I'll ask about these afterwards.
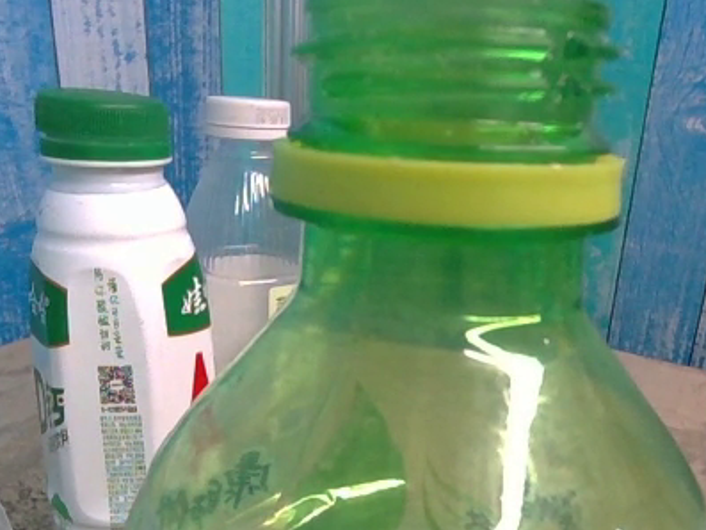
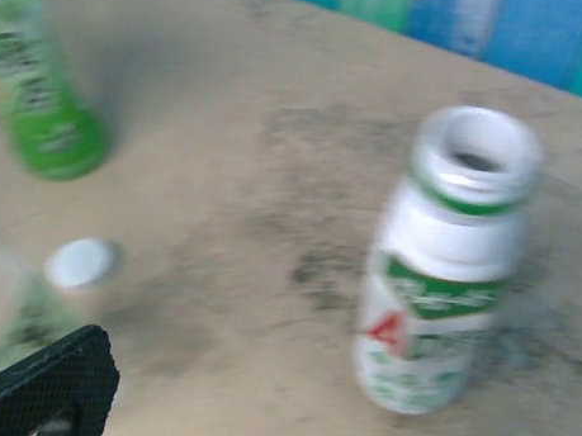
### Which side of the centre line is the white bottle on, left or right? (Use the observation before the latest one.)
left

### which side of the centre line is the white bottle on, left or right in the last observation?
right

